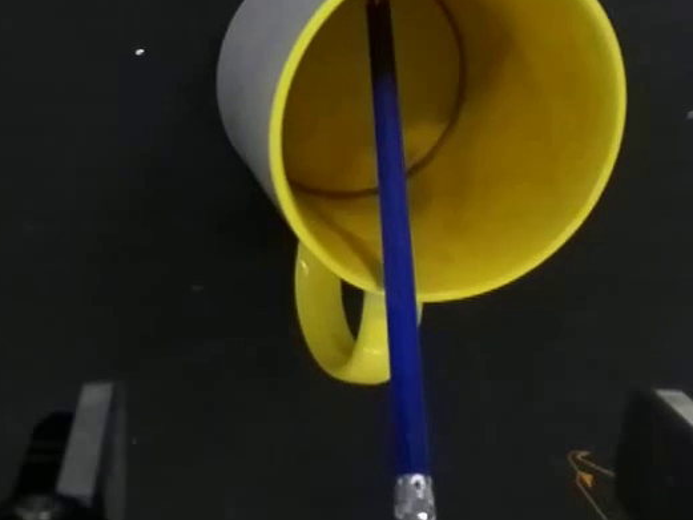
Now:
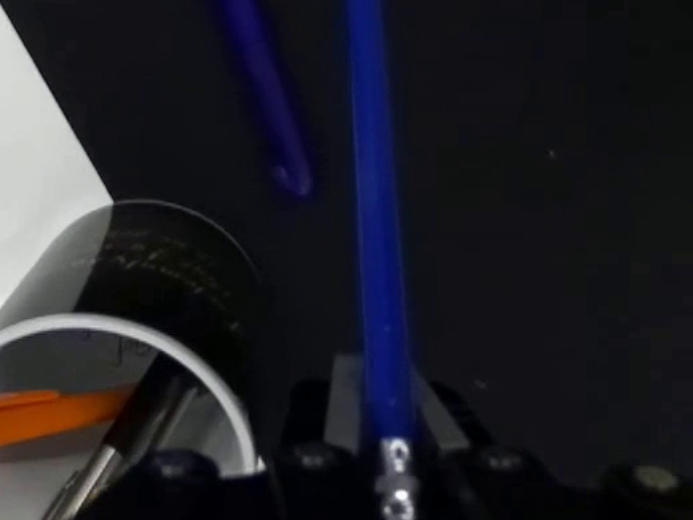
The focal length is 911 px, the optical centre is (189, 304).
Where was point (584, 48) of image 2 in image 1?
[163, 363]
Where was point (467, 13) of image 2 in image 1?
[64, 321]
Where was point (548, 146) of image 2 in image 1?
[130, 437]
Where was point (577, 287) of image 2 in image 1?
out of view
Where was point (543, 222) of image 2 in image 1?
[123, 497]
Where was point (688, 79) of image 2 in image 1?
[246, 398]
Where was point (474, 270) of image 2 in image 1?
out of view
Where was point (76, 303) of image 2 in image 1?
out of view
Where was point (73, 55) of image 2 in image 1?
out of view
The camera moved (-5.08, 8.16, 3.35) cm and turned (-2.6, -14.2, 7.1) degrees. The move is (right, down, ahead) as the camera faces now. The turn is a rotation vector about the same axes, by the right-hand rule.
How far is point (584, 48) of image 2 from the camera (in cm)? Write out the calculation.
In image 1: (163, 363)
Lens distortion: small
Corrected for the turn = (163, 363) rotated by (2.6, 14.2, -7.1) degrees = (396, 311)
Shift in y = 311 - 48 = 263 px
Pixels from centre = 311 - 304 = 7 px
Depth = (focal length * move down - pixels from centre * move ahead) / shift = (911 * 8.16 - 7 * 3.35) / 263 = (7433.76 - 23.45) / 263 = 7410.31 / 263 = 28.2 cm
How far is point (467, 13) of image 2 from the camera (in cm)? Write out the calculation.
In image 1: (64, 321)
Lens distortion: small
Corrected for the turn = (64, 321) rotated by (2.6, 14.2, -7.1) degrees = (291, 281)
Shift in y = 281 - 13 = 268 px
Pixels from centre = 281 - 304 = -23 px
Depth = (focal length * move down - pixels from centre * move ahead) / shift = (911 * 8.16 - (-23) * 3.35) / 268 = (7433.76 - (-77.05)) / 268 = 7510.81 / 268 = 28.0 cm
